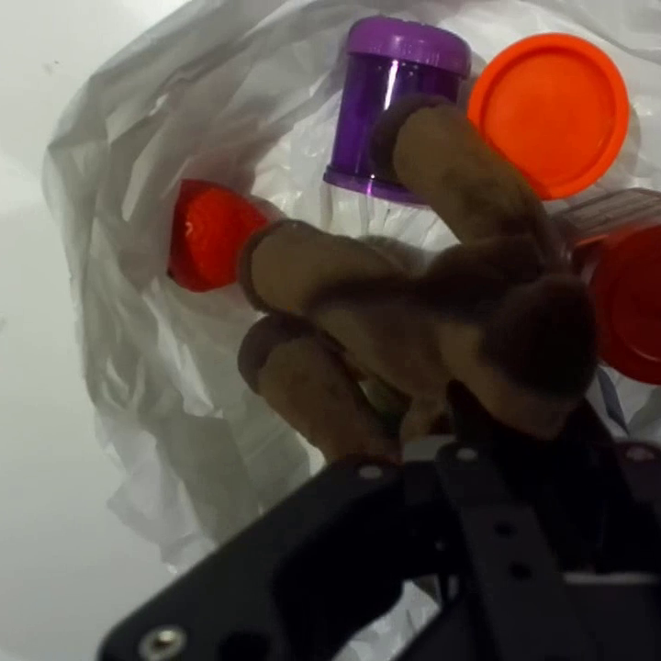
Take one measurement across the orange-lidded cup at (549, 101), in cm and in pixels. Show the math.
Physical span ≈ 5.0 cm
Opposite edges: (501, 51), (611, 165)
Apparent span = √((611 - 501)² + (165 - 51)²) = 158 px
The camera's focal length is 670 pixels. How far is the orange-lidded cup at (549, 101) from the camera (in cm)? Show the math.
Depth = focal length · physical span / apparent span = 670 · 5.0 / 158 = 21.2 cm
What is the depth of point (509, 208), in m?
0.17
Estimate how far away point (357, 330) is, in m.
0.18
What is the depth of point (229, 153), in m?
0.27
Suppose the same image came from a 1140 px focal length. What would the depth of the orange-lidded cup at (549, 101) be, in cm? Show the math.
Depth = focal length · physical span / apparent span = 1140 · 5.0 / 158 = 36.1 cm
